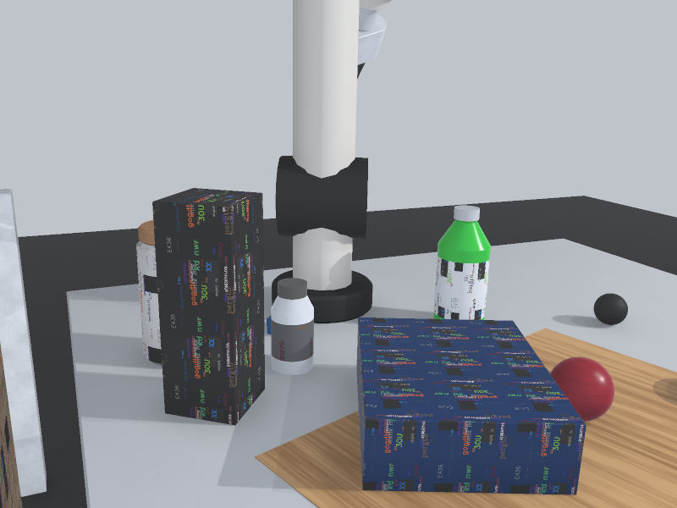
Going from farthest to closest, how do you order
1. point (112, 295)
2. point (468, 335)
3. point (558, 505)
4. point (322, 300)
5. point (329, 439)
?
point (112, 295), point (322, 300), point (468, 335), point (329, 439), point (558, 505)

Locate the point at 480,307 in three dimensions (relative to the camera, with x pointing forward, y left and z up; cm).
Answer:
(76.0, -17.1, -6.5)

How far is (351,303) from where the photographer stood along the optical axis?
0.783m

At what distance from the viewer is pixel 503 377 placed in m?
0.519

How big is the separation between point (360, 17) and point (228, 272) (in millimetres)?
642

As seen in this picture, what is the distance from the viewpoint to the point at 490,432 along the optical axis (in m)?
0.452

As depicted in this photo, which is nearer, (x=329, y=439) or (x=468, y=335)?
(x=329, y=439)

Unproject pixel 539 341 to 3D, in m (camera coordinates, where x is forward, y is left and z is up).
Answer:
(0.740, -0.235, -0.103)

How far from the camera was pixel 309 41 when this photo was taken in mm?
717

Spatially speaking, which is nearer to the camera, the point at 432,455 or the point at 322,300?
the point at 432,455

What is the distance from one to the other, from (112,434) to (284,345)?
0.598ft

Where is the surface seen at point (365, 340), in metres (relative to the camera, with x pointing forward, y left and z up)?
(0.585, -0.025, -0.080)

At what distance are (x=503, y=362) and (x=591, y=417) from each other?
91mm

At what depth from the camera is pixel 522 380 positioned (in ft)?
1.686

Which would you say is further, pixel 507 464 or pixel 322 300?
pixel 322 300

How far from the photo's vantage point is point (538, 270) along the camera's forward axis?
1.019 meters

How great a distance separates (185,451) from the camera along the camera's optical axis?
511 mm

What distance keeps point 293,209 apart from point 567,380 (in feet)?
1.203

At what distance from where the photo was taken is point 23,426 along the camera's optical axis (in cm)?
167.5

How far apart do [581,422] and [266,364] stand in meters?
0.330

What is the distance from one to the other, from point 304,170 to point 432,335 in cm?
27.3

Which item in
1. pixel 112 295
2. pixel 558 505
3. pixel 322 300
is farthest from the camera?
pixel 112 295

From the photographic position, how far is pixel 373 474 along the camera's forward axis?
462 millimetres
